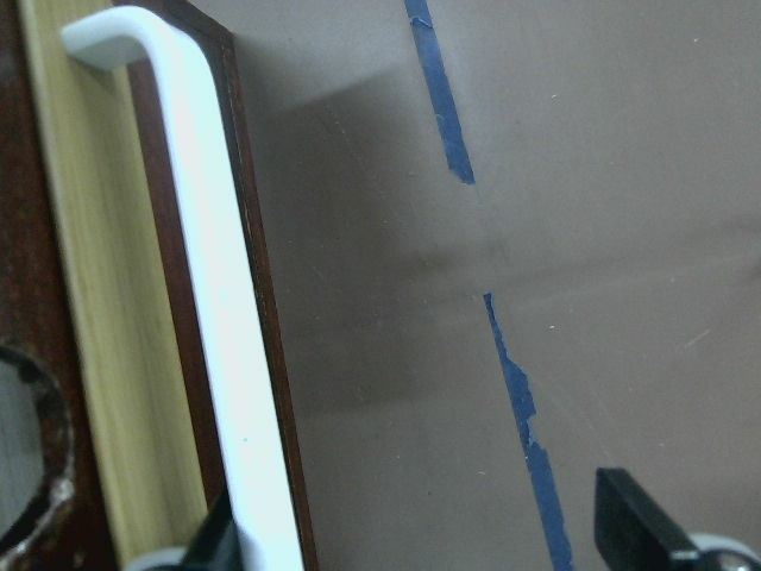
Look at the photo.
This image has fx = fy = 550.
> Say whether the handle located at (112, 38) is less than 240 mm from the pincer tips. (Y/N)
Y
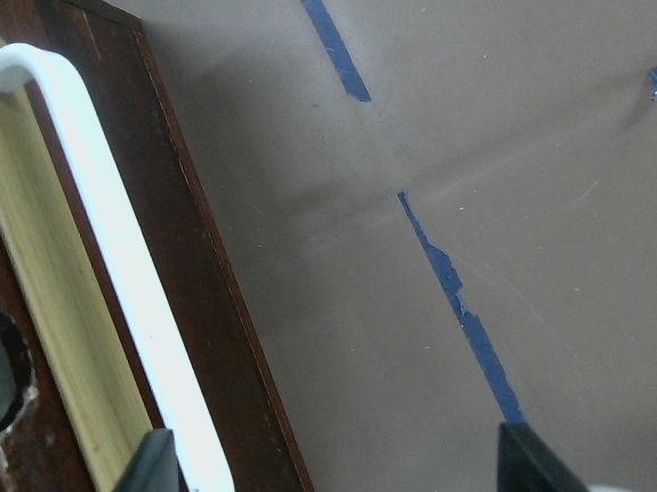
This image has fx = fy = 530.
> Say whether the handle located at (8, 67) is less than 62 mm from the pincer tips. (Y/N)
N
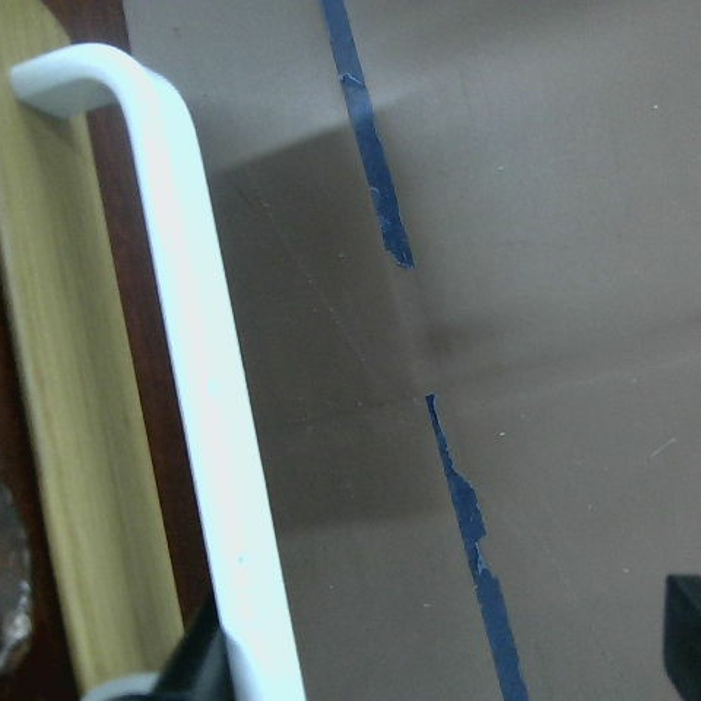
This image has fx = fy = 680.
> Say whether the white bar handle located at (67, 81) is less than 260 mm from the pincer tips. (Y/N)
Y
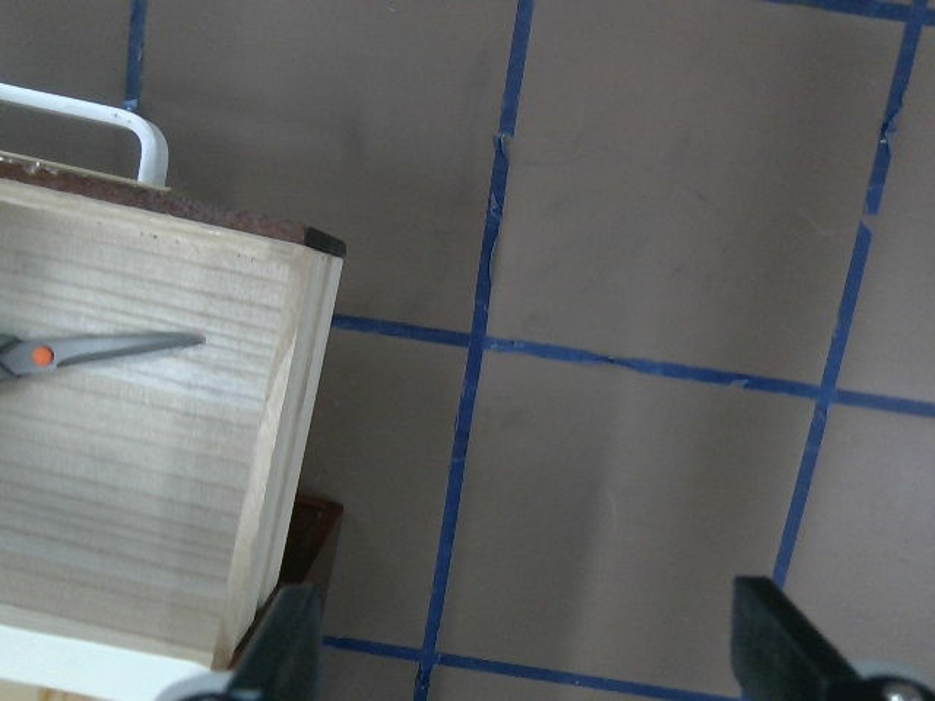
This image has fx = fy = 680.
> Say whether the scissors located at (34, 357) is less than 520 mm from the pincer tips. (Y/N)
Y
